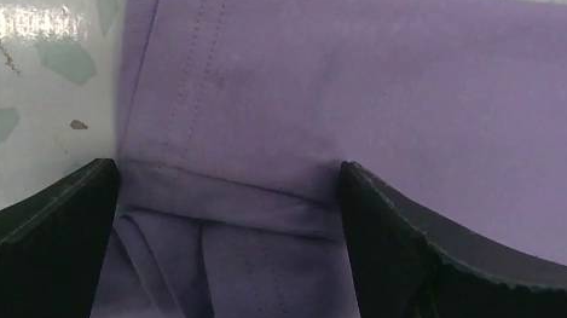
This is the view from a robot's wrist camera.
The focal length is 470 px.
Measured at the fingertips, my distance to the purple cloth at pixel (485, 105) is 9.9cm.
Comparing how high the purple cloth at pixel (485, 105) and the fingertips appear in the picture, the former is higher.
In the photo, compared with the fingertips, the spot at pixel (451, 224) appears lower.
